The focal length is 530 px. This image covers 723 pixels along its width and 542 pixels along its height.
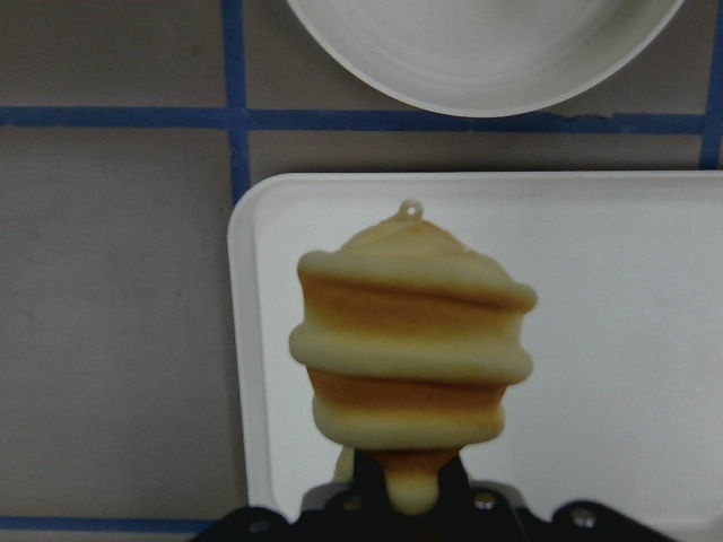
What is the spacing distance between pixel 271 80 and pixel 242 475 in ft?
0.735

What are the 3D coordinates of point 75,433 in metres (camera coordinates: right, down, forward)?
(-0.169, 0.095, 0.306)

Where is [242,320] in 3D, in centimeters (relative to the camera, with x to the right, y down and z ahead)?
(-6.6, 2.7, 28.4)

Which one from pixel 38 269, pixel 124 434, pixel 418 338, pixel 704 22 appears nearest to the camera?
pixel 418 338

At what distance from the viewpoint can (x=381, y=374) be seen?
0.125 m

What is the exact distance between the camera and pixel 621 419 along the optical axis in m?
0.300

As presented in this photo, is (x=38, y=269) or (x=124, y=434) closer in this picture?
(x=38, y=269)

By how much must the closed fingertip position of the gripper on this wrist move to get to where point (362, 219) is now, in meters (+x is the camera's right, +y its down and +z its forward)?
(-0.013, -0.084, 0.113)

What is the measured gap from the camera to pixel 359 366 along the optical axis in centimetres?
12.4

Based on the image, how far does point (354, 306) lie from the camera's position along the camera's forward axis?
125 millimetres

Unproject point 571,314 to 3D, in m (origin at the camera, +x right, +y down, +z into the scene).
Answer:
(0.112, 0.024, 0.285)

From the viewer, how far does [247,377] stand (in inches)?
11.53

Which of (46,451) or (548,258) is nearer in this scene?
(548,258)

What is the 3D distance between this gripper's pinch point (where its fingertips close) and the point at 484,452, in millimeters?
163

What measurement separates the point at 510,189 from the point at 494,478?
0.553 ft

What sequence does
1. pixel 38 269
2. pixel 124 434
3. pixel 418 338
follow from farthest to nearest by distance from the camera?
pixel 124 434, pixel 38 269, pixel 418 338

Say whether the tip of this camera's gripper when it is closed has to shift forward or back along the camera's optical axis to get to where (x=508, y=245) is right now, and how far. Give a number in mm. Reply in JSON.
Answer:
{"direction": "forward", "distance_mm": 116}

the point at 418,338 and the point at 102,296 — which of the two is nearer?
the point at 418,338

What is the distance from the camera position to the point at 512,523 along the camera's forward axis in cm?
10.6

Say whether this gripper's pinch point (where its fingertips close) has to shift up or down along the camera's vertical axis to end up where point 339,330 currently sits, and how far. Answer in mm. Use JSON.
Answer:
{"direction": "up", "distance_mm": 43}

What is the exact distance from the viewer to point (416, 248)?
128 mm

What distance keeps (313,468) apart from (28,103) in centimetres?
24.8

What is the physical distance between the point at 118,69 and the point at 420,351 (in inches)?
8.76

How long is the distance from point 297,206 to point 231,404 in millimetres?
122

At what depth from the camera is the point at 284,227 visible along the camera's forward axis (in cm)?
27.5

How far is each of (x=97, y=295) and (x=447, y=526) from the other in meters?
0.240

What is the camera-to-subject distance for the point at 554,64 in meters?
0.248
